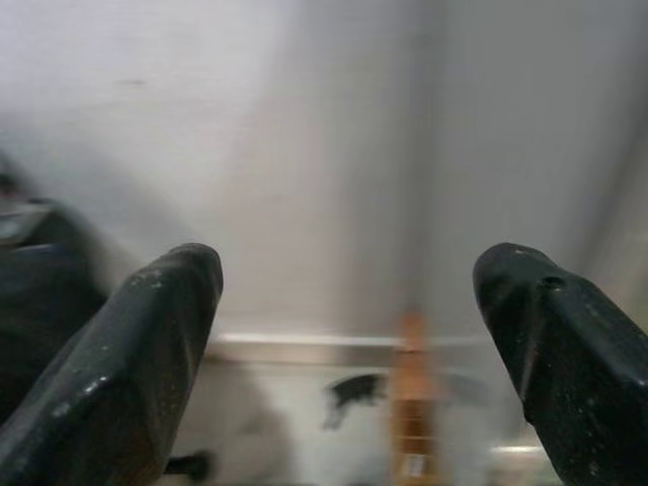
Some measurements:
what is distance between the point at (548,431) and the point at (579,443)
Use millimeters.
9 mm
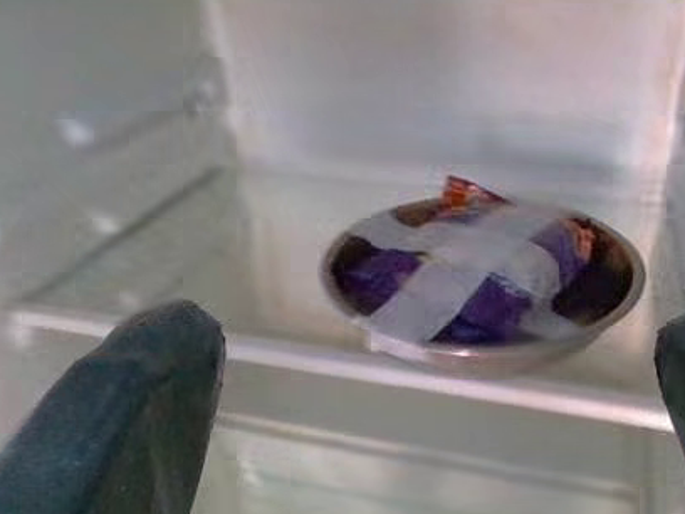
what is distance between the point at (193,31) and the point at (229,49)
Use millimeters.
32 mm
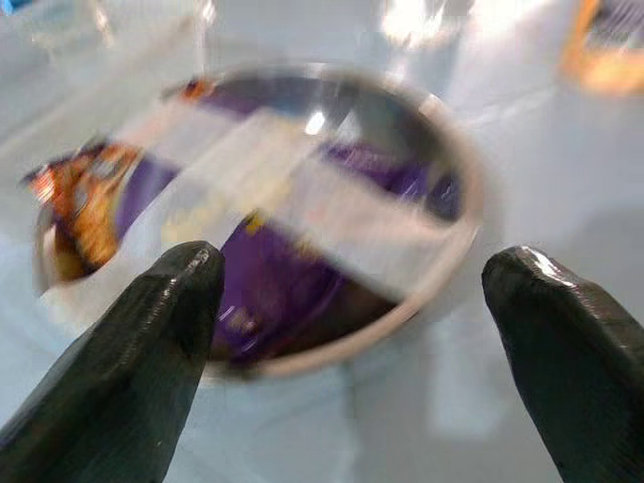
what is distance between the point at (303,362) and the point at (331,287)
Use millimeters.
28 mm
